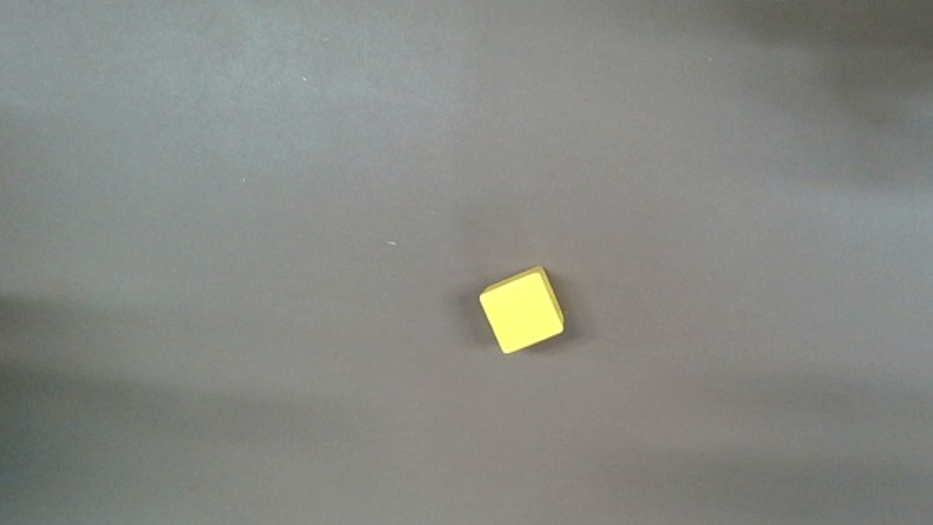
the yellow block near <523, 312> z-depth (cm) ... 48.3
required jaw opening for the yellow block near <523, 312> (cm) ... 5.2
